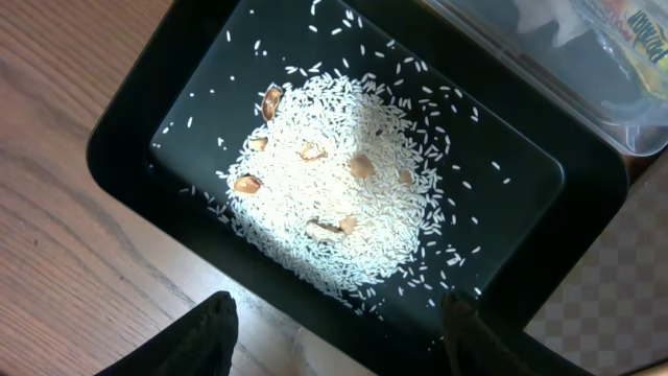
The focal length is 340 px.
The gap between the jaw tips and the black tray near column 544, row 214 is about 8 inches.
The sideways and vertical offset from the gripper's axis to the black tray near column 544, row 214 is 6 inches right and 2 inches down.
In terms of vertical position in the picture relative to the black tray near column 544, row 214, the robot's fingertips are further down.
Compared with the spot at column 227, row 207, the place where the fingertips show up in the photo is lower.
